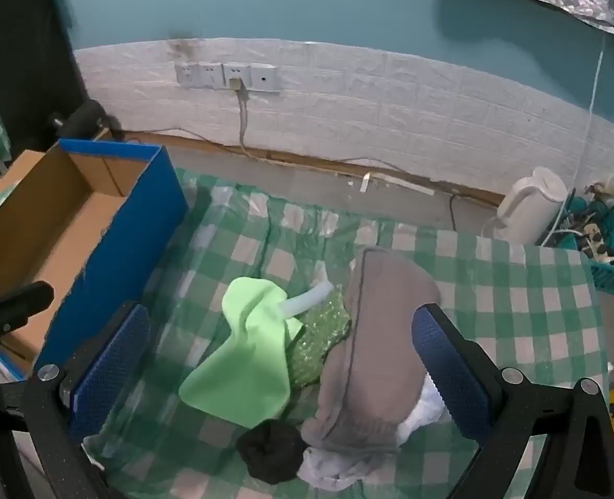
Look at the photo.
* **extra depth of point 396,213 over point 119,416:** 66.1 cm
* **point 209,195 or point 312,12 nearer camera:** point 209,195
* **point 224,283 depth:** 36.0 cm
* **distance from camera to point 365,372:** 26.4 cm
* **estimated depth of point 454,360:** 8.2 cm
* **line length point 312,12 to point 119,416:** 84.8 cm
